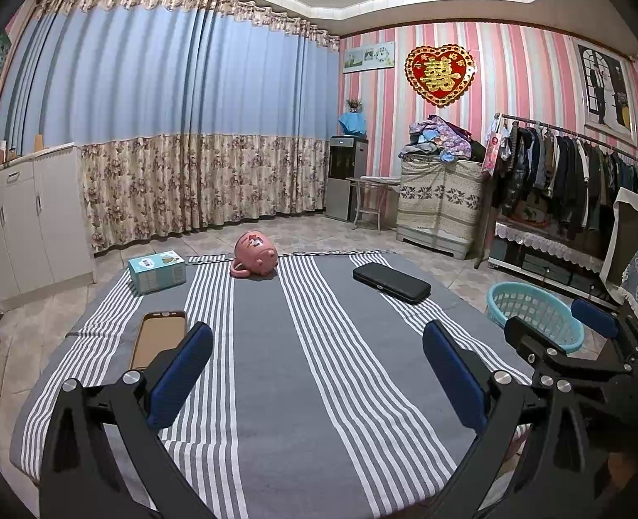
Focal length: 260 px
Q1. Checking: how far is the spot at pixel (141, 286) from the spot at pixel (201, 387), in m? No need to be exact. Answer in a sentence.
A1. The Euclidean distance from the spot at pixel (141, 286) to the spot at pixel (201, 387) measures 0.26 metres.

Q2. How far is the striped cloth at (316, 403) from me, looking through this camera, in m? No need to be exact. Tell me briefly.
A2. The striped cloth at (316, 403) sits 0.24 metres from the camera.

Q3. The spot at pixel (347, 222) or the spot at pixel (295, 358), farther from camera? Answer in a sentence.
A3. Out of the spot at pixel (347, 222) and the spot at pixel (295, 358), the one further from the camera is the spot at pixel (347, 222).

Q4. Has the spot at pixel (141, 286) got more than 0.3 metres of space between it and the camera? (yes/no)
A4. yes

